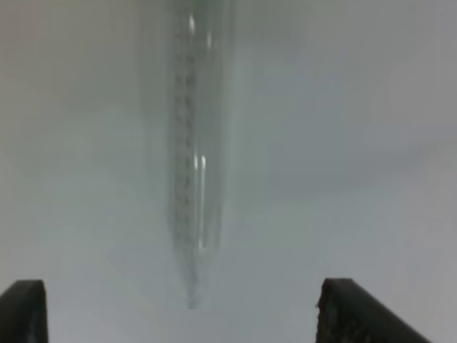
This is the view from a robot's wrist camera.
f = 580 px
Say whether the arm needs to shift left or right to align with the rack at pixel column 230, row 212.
This photo doesn't show any rack.
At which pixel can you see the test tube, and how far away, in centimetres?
column 196, row 132, 20.0 cm
